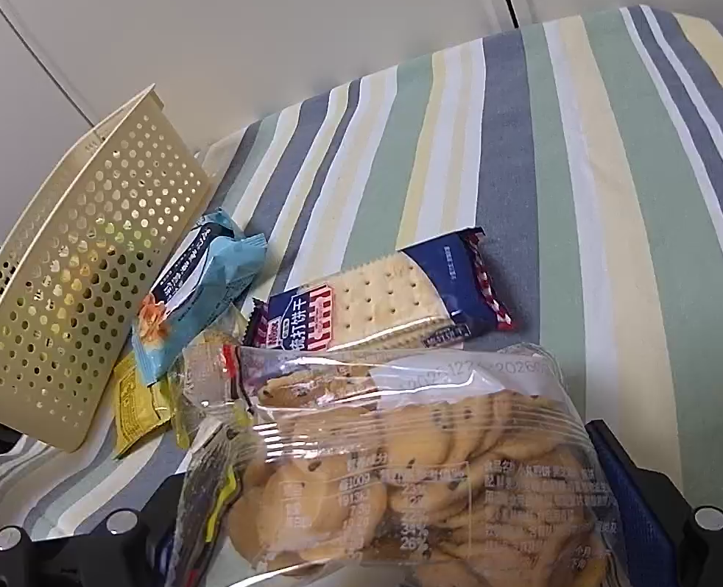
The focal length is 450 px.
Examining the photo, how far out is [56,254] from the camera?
0.243m

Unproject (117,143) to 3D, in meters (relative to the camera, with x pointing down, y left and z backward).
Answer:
(-0.106, 0.176, -0.278)

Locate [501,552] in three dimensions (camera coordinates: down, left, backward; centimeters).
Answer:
(4.8, -2.4, -7.0)

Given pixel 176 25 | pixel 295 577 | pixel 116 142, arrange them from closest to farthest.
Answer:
pixel 295 577
pixel 116 142
pixel 176 25

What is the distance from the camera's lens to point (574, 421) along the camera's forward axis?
90mm

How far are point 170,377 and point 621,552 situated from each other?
0.734 feet

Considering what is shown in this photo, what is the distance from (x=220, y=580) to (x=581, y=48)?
33.9cm

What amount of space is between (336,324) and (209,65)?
31.4 cm

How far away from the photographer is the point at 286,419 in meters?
0.100

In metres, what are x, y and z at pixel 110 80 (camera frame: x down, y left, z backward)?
(-0.216, 0.264, -0.378)

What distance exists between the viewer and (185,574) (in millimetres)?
71

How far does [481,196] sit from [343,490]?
17.2cm

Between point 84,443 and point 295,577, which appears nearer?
point 295,577

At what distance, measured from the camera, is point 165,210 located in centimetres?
32.3

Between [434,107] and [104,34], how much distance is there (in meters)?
0.329

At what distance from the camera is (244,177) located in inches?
13.72

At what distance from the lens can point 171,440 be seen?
0.218 metres

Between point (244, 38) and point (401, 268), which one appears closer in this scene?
point (401, 268)

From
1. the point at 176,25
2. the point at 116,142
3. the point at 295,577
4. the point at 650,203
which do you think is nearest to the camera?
the point at 295,577

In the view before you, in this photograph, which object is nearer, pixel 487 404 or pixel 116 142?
pixel 487 404

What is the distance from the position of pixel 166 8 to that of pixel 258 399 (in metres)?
0.376

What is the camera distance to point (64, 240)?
0.248 meters

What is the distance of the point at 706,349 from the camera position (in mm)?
122
